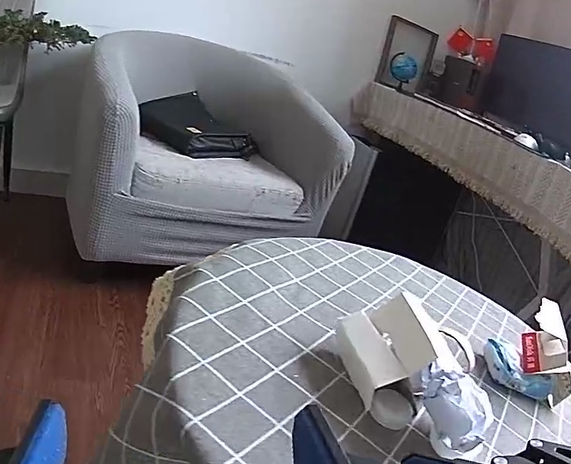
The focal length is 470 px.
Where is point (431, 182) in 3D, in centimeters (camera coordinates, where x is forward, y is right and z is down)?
(181.6, 58.5, -20.2)

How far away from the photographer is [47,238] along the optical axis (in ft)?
4.380

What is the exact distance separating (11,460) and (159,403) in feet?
0.643

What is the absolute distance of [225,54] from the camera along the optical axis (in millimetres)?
1554

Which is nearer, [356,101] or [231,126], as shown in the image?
[231,126]

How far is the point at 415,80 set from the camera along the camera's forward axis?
6.090ft

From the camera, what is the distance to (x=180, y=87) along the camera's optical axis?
1.503 meters

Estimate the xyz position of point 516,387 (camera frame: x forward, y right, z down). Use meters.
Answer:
(0.386, 0.224, 0.133)

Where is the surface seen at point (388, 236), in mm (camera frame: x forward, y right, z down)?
(1866, 417, 11)

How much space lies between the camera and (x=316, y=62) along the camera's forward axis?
1759 millimetres

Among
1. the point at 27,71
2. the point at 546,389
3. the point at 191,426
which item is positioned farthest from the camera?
the point at 27,71

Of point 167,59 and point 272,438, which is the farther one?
point 167,59

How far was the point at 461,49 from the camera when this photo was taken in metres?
1.857

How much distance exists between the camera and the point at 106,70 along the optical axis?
102.9 centimetres

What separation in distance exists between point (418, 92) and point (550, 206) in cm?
99.5

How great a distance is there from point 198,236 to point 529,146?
3.155 feet

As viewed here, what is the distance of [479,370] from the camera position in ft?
1.339

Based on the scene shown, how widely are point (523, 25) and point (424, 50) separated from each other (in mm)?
465

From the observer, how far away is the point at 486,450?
1.000 ft

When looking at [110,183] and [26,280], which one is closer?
[110,183]

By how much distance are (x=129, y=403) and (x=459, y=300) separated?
40.4 cm

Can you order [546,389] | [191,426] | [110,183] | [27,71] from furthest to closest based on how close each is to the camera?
[27,71]
[110,183]
[546,389]
[191,426]

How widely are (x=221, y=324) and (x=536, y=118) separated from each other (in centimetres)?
164.4
